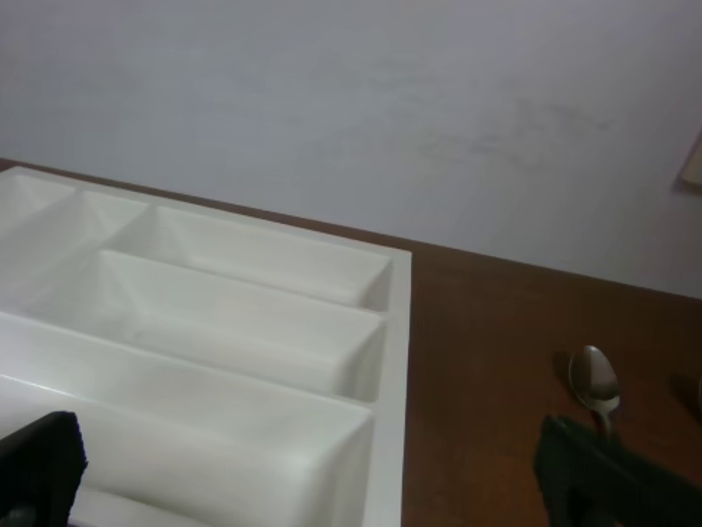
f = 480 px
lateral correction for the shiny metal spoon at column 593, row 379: Right.
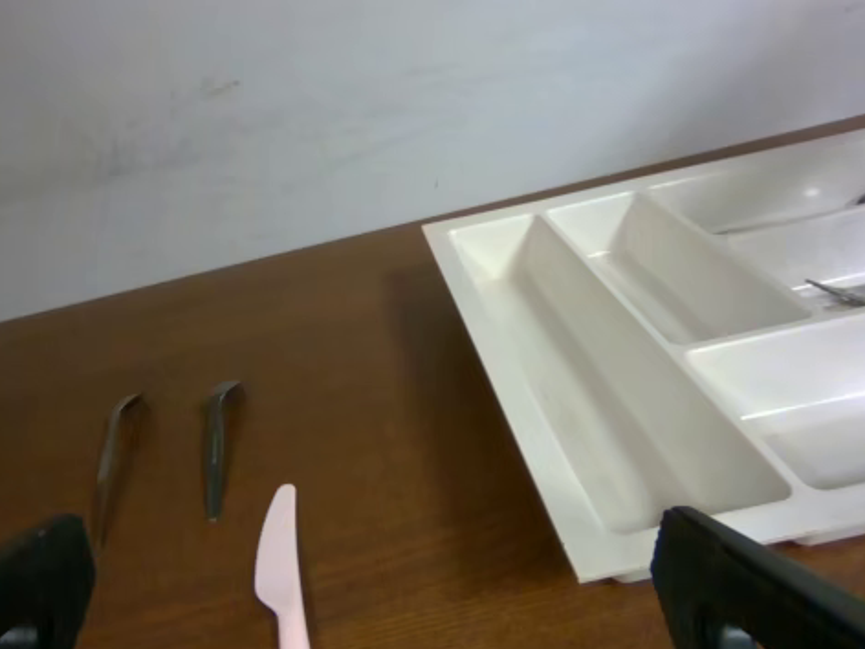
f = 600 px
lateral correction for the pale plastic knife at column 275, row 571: Left.
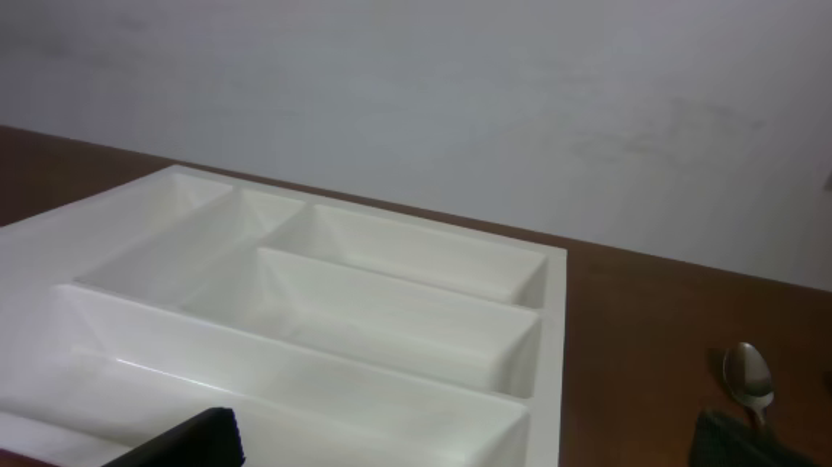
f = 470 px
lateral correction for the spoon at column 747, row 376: Right.
